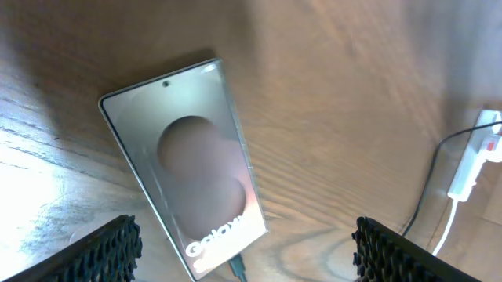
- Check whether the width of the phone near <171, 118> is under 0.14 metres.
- Yep
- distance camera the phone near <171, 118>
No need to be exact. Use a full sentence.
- The range from the camera to the phone near <171, 118> is 16 centimetres.
